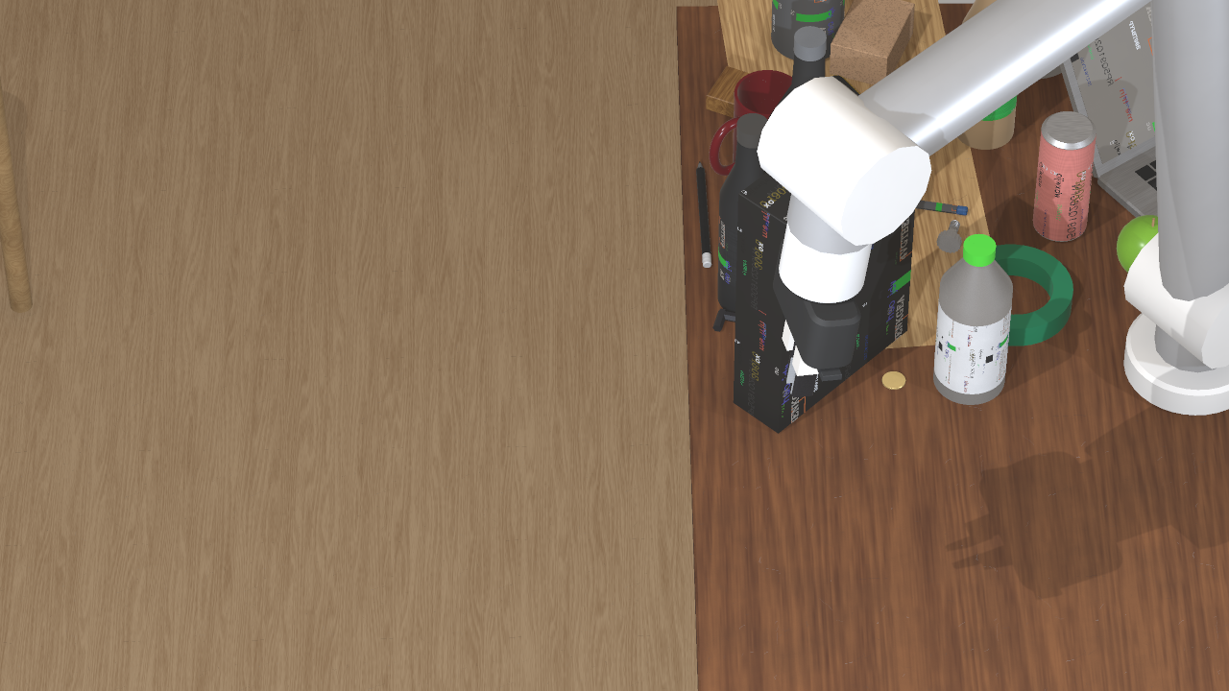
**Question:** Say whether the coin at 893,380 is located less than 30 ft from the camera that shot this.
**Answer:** Yes.

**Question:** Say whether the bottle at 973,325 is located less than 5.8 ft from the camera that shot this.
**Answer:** No.

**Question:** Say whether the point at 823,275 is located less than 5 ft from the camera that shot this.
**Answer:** No.

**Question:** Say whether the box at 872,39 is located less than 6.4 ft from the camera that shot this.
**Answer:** No.

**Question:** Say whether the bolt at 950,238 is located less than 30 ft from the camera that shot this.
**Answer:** Yes.

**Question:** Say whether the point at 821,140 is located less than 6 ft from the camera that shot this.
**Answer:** No.

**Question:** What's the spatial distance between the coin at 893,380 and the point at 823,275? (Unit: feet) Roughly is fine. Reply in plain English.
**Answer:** Looks like 2 ft.

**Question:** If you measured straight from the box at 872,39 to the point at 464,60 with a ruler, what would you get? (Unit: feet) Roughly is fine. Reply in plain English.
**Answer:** I get 5 ft.

